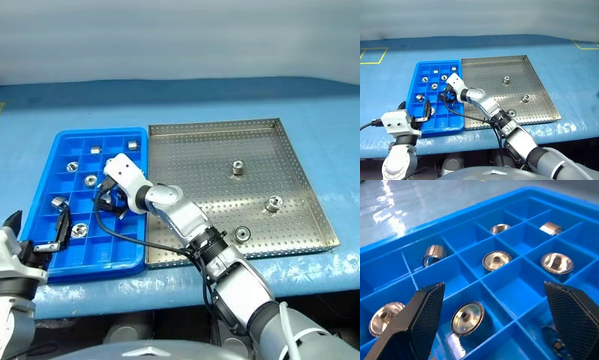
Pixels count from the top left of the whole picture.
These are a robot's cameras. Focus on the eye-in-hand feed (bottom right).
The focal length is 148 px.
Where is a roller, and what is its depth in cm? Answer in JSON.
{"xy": [467, 317], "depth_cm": 13.4}
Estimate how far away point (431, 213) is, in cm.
36.0
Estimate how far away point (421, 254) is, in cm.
19.9
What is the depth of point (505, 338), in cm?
12.6
